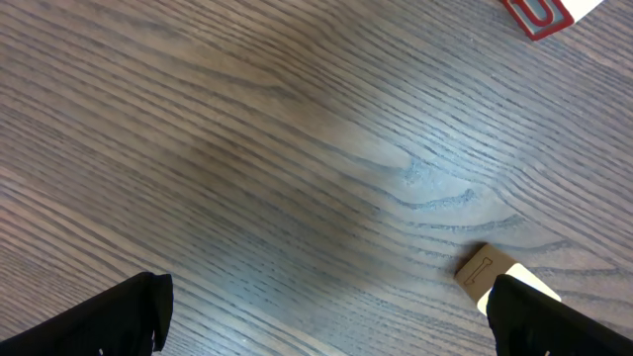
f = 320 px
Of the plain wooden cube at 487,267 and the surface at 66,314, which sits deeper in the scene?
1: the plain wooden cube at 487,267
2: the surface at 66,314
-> 1
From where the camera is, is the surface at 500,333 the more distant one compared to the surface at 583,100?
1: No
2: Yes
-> 1
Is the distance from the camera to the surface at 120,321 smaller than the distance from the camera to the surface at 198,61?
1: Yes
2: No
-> 1
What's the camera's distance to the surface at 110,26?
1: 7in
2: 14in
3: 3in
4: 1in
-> 1
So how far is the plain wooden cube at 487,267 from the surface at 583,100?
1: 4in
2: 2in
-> 1
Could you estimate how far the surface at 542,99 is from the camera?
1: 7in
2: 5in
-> 1
